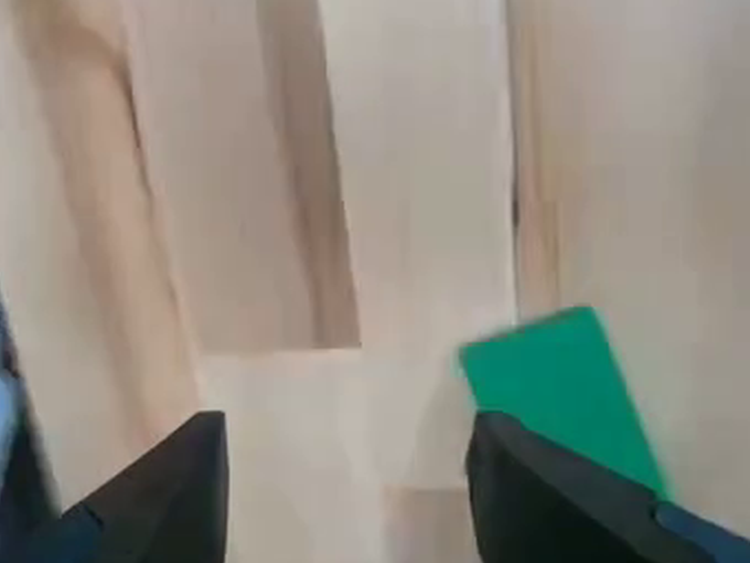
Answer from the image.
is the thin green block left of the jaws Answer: No
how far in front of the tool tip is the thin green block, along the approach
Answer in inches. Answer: 2.0
